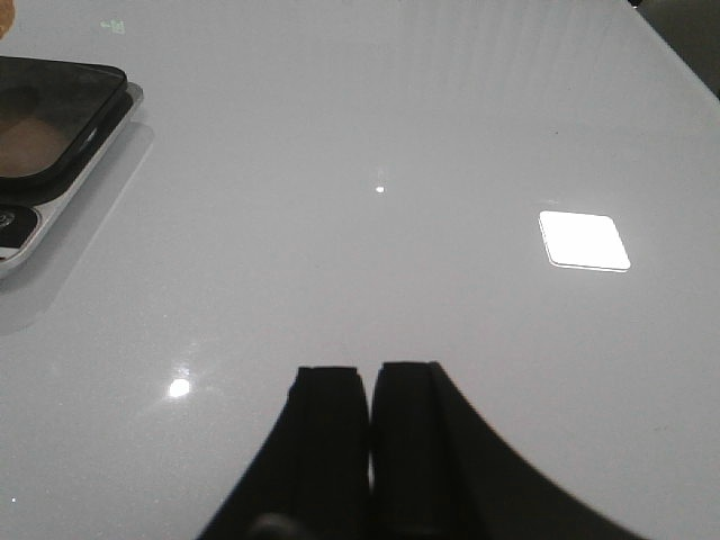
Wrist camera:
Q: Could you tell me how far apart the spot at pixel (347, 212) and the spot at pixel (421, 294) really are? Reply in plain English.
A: The distance is about 8.2cm.
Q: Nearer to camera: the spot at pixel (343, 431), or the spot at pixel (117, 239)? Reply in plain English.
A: It's the spot at pixel (343, 431).
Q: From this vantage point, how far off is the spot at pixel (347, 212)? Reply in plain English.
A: It's about 35.6cm away.
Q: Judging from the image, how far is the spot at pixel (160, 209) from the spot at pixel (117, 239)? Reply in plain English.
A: It's about 3.4cm.
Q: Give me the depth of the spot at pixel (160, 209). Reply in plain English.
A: Somewhere near 34.6cm.
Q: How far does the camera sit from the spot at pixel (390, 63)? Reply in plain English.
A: Close to 52.8cm.
